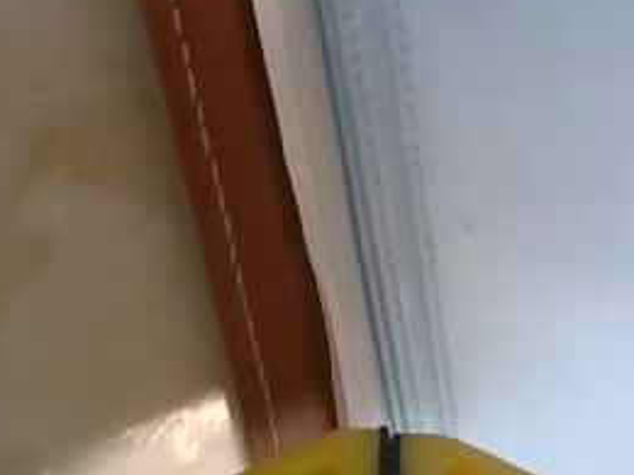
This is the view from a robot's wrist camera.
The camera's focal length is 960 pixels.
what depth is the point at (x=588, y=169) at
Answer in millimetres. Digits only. 103
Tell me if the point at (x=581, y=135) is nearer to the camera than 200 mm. yes
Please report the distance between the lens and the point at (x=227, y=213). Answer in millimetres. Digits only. 96
